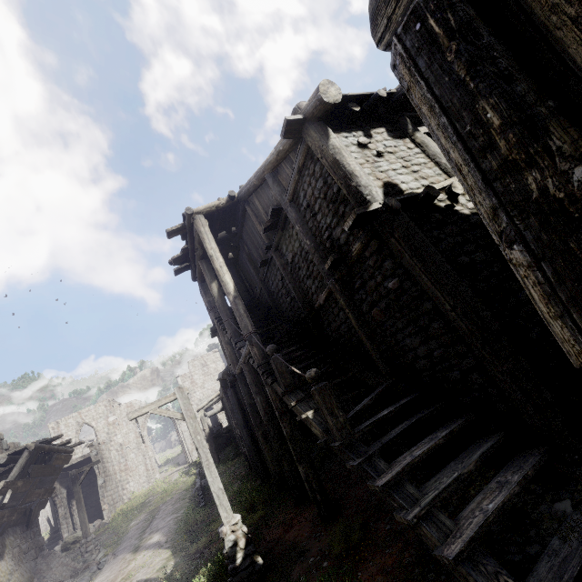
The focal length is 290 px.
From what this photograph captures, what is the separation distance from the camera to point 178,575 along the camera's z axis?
351 inches

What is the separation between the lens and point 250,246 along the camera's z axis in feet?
42.3

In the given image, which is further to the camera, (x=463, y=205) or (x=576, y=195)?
(x=463, y=205)

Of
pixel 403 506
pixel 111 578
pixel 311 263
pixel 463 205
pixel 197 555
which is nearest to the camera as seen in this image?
pixel 403 506

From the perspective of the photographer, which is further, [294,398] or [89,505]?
[89,505]

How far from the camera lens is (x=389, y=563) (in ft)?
15.8

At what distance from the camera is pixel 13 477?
11461 mm

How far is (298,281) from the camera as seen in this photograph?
385 inches

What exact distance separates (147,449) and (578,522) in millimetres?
37758

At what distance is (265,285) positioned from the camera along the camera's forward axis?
12711 mm

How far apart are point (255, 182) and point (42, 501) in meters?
18.4

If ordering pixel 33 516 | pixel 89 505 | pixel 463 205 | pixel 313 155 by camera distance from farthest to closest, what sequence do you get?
1. pixel 89 505
2. pixel 33 516
3. pixel 313 155
4. pixel 463 205

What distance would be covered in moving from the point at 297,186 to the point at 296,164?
2.14 ft

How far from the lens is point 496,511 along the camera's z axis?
3.53 m

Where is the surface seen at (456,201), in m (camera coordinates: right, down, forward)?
(3.54, -1.92, 6.25)

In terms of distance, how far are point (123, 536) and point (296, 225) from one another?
2124 centimetres

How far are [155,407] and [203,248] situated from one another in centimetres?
634

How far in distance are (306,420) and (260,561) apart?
3.68 meters

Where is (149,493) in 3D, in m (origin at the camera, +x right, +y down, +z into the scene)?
(-13.24, 18.95, 27.25)

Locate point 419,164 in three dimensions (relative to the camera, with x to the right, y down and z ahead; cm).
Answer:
(300, -296, 678)

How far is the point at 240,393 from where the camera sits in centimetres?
1479

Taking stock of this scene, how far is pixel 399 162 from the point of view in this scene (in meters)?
6.64

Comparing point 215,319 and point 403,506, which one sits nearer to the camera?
point 403,506
